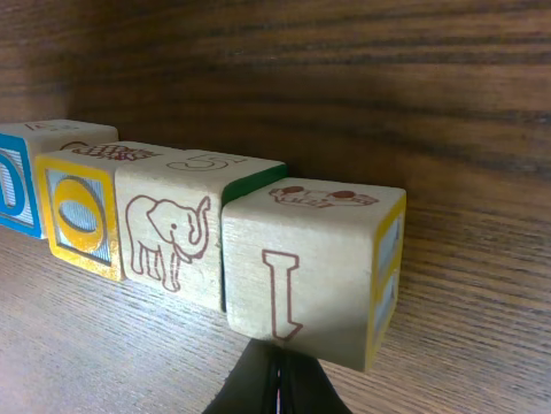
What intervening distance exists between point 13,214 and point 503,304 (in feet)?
0.445

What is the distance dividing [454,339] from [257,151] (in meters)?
0.069

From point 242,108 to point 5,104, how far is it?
117mm

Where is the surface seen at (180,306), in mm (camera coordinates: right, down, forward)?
(-34, 36, 135)

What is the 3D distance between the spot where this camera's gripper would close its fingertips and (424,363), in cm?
3.9

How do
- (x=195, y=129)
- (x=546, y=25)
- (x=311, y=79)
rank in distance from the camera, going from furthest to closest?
1. (x=195, y=129)
2. (x=311, y=79)
3. (x=546, y=25)

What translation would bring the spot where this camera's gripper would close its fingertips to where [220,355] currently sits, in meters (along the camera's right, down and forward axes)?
(-0.019, 0.018, 0.037)

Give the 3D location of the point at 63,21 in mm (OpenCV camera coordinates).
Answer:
(-71, -62, 124)

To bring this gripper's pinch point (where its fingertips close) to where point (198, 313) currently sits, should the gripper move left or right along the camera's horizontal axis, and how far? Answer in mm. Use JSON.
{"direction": "left", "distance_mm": 27}

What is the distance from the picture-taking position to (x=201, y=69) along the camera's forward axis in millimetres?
103

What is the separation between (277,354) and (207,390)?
78mm

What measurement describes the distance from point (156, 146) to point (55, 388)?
0.568ft

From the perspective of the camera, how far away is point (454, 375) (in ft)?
0.303

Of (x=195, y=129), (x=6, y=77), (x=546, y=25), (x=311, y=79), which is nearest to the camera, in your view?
(x=546, y=25)

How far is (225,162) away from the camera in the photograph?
0.300 ft

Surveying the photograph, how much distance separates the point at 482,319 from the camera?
0.280 ft

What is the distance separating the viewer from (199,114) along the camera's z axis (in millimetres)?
108

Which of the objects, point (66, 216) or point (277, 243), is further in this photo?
point (66, 216)

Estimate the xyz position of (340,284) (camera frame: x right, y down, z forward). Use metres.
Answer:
(0.012, 0.014, 0.066)

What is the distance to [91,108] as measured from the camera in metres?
0.129

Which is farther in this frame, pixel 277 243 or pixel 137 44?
pixel 137 44

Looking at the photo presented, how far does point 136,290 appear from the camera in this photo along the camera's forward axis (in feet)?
0.475

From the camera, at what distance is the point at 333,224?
0.065 metres

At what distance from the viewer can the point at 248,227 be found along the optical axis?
0.071 m

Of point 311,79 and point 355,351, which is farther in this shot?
point 311,79

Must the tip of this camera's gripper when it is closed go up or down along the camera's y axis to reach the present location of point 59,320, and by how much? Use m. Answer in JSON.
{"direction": "down", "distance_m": 0.020}

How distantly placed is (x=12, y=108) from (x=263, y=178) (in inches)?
5.07
